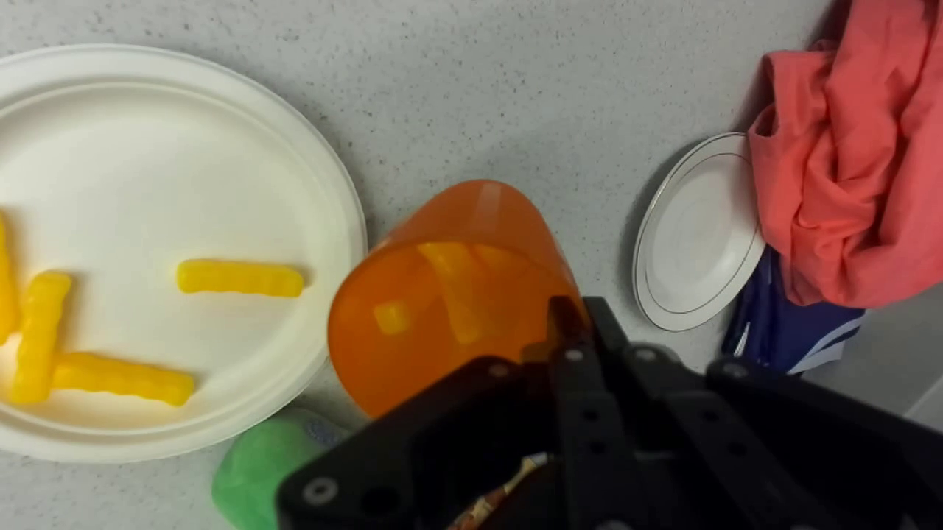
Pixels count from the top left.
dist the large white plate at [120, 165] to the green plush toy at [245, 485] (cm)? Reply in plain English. The vector from the large white plate at [120, 165] to the green plush toy at [245, 485] has a length of 15.4 centimeters.
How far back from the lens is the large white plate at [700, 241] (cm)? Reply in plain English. The camera is separated from the large white plate at [700, 241] by 44.6 centimeters.
